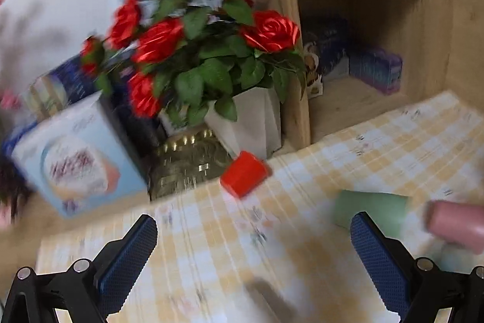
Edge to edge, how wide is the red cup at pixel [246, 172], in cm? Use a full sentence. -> For the red cup at pixel [246, 172], the width is 7.4 cm.
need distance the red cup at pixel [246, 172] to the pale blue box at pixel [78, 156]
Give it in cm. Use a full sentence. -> Between the red cup at pixel [246, 172] and the pale blue box at pixel [78, 156], the distance is 35.7 cm.
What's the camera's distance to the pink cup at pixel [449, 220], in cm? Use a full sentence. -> The depth at the pink cup at pixel [449, 220] is 23.4 cm.
